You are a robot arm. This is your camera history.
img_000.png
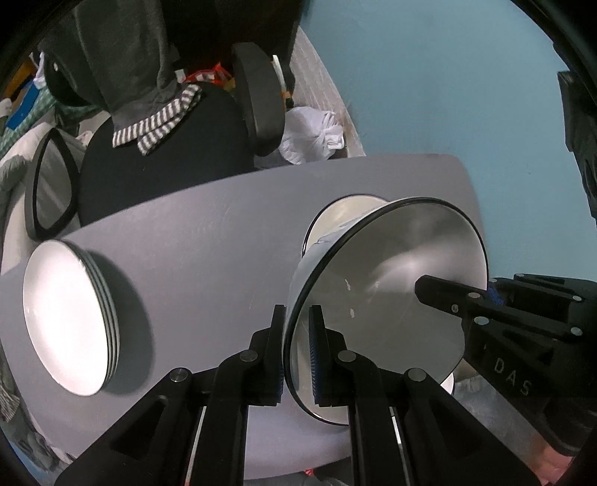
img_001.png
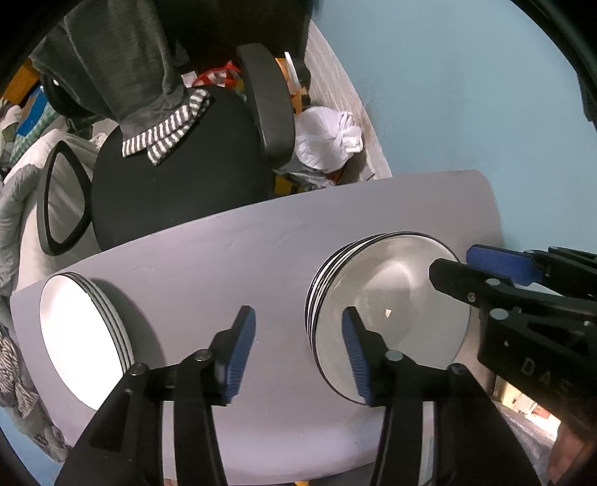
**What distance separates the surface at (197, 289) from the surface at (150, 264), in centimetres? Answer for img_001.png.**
6.0 centimeters.

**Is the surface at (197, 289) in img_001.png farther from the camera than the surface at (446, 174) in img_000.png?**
No.

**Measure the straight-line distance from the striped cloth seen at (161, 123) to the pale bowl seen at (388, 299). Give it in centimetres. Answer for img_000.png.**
54.3 centimeters.

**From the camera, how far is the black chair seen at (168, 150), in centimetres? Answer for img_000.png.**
41.1 centimeters.

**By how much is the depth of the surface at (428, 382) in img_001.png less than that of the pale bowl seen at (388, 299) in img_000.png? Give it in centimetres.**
6.7 centimeters.

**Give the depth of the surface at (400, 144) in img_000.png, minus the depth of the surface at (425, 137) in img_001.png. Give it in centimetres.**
6.5 centimeters.

